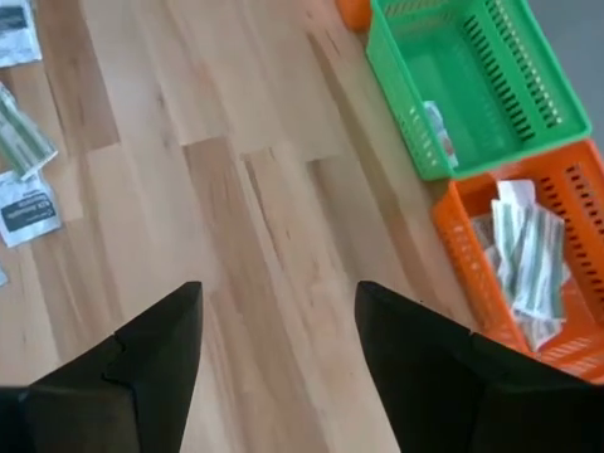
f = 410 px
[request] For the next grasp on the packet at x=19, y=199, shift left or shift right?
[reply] left
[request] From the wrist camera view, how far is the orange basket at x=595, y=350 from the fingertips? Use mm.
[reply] 296
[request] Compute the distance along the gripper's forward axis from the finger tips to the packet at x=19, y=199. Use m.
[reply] 0.201
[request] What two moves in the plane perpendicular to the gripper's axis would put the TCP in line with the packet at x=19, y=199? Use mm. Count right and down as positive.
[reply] (-185, 34)
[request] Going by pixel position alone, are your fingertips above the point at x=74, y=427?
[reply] yes
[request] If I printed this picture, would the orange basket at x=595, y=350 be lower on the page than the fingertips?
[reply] yes
